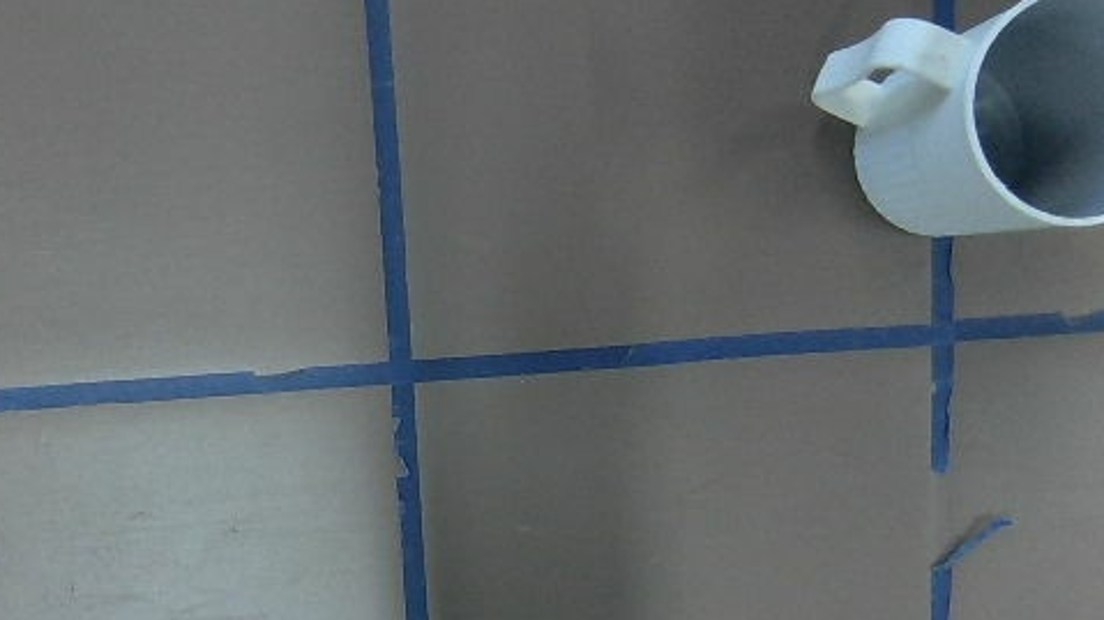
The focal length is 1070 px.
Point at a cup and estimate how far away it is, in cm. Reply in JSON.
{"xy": [996, 127], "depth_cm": 45.6}
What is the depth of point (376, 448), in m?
0.468
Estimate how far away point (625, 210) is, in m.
0.458
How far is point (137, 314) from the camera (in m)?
0.456
